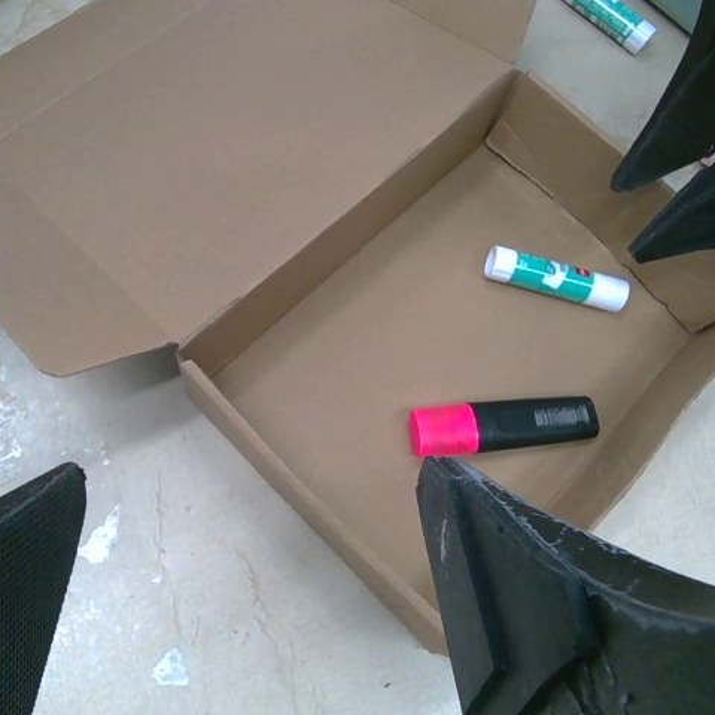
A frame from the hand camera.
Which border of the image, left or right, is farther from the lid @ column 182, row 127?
right
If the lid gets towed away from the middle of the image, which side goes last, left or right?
right
